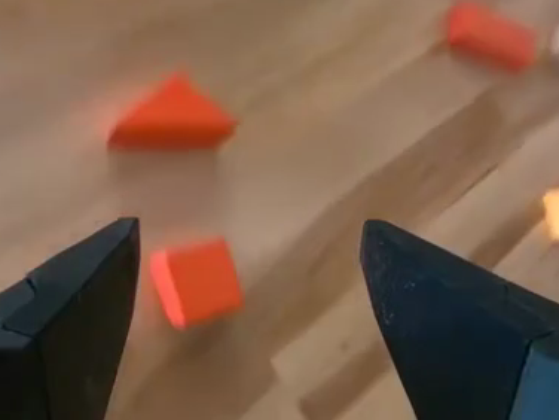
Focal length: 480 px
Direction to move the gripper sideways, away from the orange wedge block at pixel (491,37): left.
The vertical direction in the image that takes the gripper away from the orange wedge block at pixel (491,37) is down.
